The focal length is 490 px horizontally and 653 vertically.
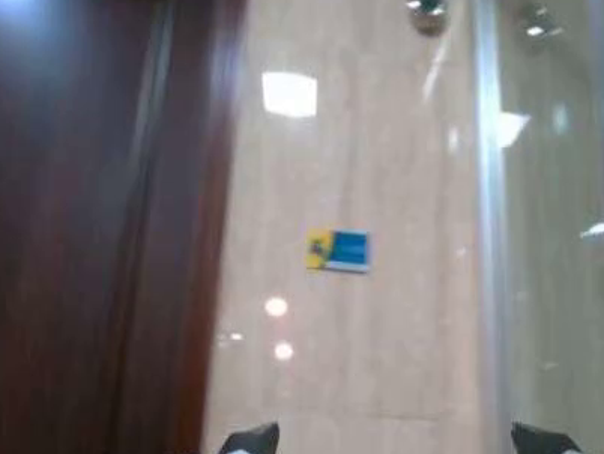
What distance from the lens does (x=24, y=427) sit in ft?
2.987

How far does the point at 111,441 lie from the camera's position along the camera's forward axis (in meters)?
0.902

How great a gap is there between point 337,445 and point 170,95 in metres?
0.667

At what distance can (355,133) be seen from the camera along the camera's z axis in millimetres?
991

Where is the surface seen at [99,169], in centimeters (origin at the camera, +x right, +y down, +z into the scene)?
(-40.5, -8.6, 106.3)

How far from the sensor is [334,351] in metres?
0.857

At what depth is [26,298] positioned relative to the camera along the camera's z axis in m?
0.982

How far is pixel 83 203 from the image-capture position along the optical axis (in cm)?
104.1

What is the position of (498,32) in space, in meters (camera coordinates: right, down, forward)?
(0.433, -0.323, 1.046)

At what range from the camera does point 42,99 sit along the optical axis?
1.106 meters

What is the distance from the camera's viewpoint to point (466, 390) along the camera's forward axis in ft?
2.727

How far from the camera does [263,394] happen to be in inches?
32.88

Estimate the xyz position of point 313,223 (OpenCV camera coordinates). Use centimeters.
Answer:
(2.4, -0.5, 93.3)

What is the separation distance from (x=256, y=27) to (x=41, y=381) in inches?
25.70

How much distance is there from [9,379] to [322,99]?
0.696 metres

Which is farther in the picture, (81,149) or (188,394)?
(81,149)

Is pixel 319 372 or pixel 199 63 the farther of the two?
pixel 199 63

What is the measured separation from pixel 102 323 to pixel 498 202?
2.549ft

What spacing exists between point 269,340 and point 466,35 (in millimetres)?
663

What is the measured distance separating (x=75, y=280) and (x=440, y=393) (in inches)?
27.89
